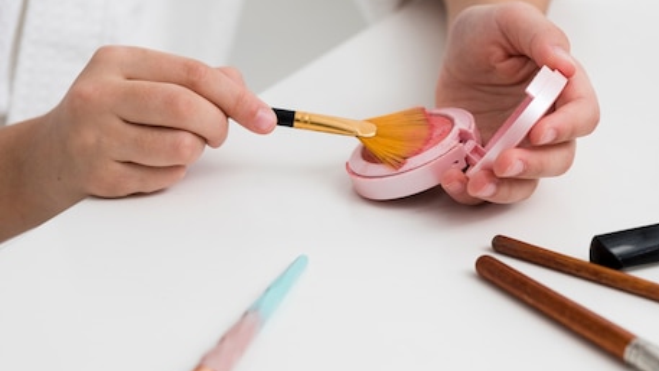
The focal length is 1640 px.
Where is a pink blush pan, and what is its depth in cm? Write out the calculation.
Pixel: (452, 145)
Edge pixels: (356, 191), (564, 84)
Size in pixels = √((564 − 356)² + (191 − 84)²) = 234 px
Actual size ≈ 10.8 cm
Depth = focal length × actual size ÷ size in pixels = 1640 × 10.8 ÷ 234 = 75.7 cm
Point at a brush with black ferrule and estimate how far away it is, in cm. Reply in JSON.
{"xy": [649, 360], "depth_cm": 63.4}
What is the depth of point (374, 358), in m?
0.649
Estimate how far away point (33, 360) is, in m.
0.646
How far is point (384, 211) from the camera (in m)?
0.760
